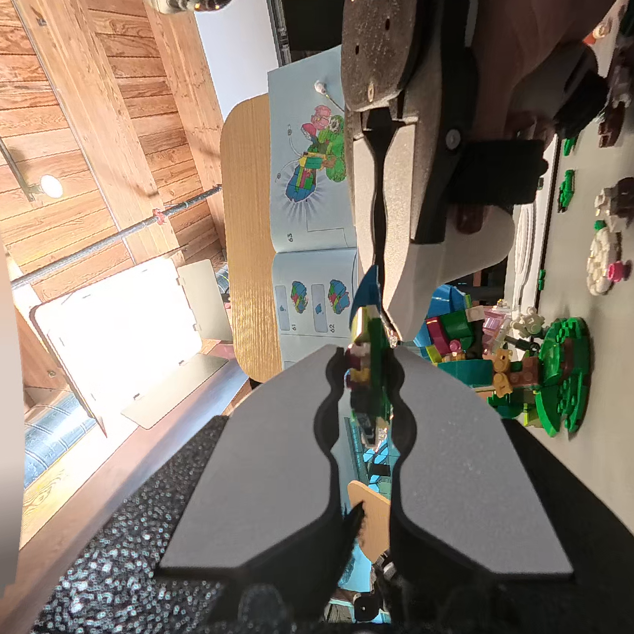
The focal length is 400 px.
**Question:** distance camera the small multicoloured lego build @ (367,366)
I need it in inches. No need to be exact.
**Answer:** Roughly 5 in

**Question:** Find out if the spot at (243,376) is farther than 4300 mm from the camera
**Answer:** No

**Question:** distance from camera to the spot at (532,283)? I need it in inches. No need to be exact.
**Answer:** Roughly 14 in

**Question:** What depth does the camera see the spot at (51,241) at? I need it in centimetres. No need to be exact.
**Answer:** Roughly 294 cm

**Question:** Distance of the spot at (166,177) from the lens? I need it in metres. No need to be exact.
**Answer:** Roughly 3.98 m

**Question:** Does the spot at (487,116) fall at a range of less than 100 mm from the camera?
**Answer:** No

